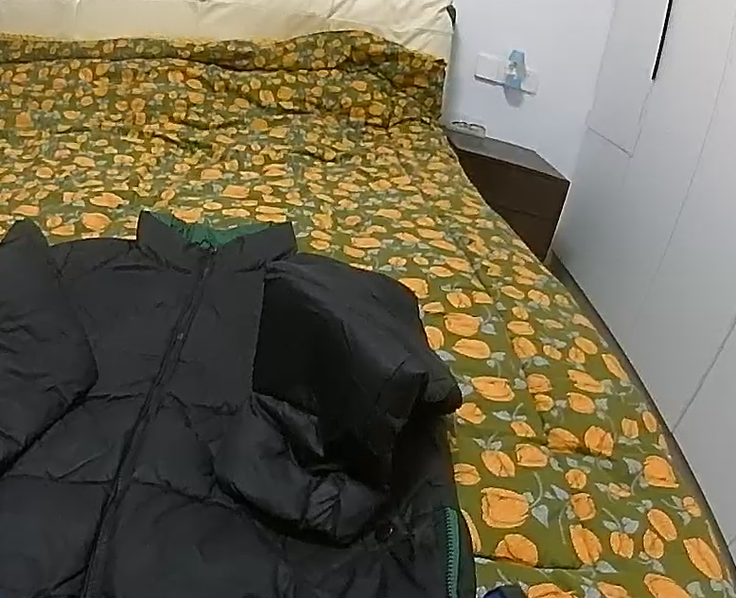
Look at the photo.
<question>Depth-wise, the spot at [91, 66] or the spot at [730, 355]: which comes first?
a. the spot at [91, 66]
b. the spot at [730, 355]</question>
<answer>b</answer>
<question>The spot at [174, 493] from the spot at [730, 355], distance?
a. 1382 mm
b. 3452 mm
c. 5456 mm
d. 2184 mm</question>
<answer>a</answer>
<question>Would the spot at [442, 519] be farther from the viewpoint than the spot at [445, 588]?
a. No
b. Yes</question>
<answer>b</answer>
